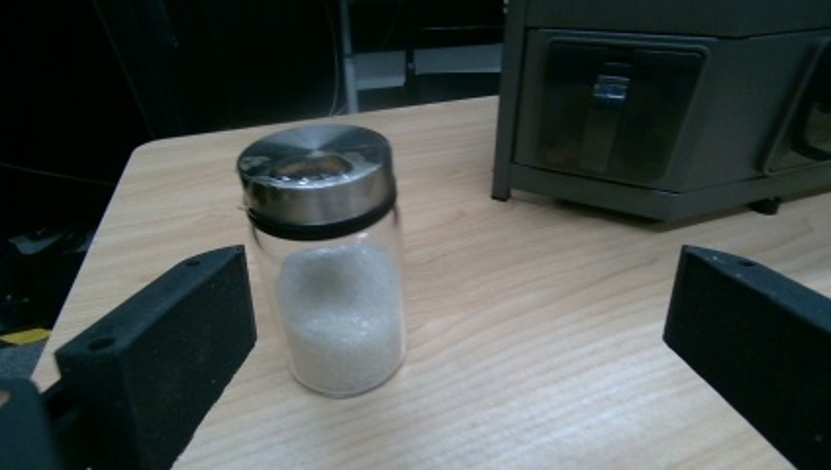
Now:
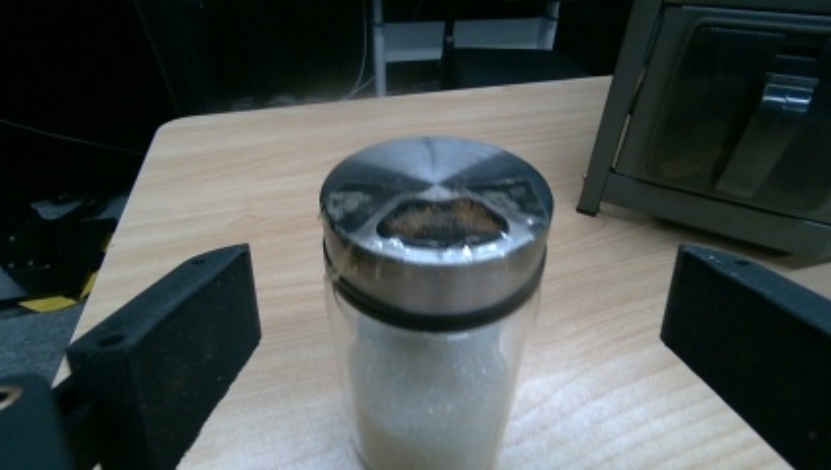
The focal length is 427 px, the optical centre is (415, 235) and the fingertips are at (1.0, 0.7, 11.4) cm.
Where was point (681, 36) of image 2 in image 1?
[540, 52]
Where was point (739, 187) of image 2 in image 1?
[595, 164]
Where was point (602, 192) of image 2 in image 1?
[508, 180]
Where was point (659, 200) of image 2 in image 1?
[551, 183]
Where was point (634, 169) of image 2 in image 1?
[527, 159]
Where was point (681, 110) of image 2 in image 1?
[551, 109]
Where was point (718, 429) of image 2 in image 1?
[573, 344]
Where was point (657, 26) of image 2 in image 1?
[524, 45]
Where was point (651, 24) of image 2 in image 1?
[520, 44]
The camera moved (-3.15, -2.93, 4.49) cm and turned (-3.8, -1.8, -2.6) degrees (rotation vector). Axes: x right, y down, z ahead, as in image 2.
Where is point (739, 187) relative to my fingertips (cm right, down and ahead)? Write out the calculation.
In image 1: (595, 164)
Lens distortion: small
Without the rotation = (595, 164) rotated by (3.8, 1.8, 2.6) degrees = (617, 142)
Parallax in x = 617 - 739 = -122 px
Pixels from centre = 617 - 415 = 202 px
Depth = (focal length * move right - pixels from centre * move ahead) / parallax = (427 * (-3.15) - 202 * 4.49) / (-122) = (-1345.05 - 906.98) / (-122) = -2252.03 / (-122) = 18.5 cm
Right of the camera: about 14.2 cm
Down from the camera: about -2.1 cm
Offset = (right, down, depth) - fingertips = (14.2, -2.1, 18.5) - (1.0, 0.7, 11.4) = (13.2, -2.8, 7.1) cm
Between the fingers? no
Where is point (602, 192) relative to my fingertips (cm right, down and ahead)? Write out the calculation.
In image 1: (508, 180)
Lens distortion: small
Without the rotation = (508, 180) rotated by (3.8, 1.8, 2.6) degrees = (526, 155)
Parallax in x = 526 - 602 = -76 px
Pixels from centre = 526 - 415 = 111 px
Depth = (focal length * move right - pixels from centre * move ahead) / parallax = (427 * (-3.15) - 111 * 4.49) / (-76) = (-1345.05 - 498.39) / (-76) = -1843.44 / (-76) = 24.3 cm
Right of the camera = (x - centre x) * depth / focal length = (602 - 415) * 24.3 / 427 = 10.6 cm
Down from the camera = (y - centre y) * depth / focal length = (192 - 235) * 24.3 / 427 = -2.4 cm
Offset = (right, down, depth) - fingertips = (10.6, -2.4, 24.3) - (1.0, 0.7, 11.4) = (9.6, -3.1, 12.9) cm
Between the fingers? no
